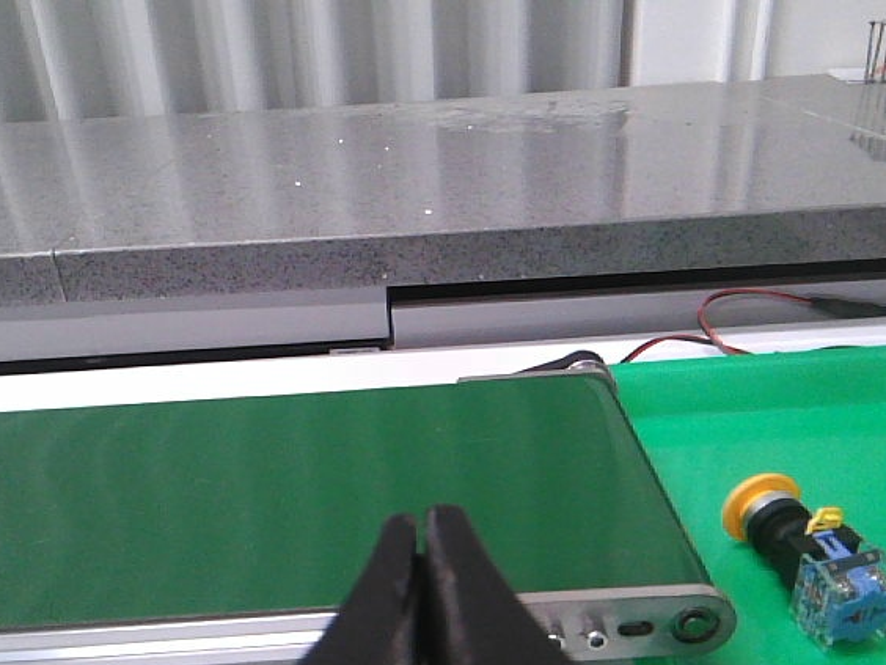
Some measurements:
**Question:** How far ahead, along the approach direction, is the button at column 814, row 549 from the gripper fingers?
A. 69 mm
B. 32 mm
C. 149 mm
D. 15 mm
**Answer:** C. 149 mm

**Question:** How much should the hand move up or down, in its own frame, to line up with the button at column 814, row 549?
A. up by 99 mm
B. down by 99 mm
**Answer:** B. down by 99 mm

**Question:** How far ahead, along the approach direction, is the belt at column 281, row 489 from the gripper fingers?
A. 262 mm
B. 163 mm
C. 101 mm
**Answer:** B. 163 mm

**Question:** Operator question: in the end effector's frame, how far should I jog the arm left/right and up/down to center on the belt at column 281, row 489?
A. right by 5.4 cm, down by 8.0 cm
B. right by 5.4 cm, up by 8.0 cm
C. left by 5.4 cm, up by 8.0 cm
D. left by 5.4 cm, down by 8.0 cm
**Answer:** D. left by 5.4 cm, down by 8.0 cm

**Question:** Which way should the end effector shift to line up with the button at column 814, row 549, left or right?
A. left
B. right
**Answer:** B. right

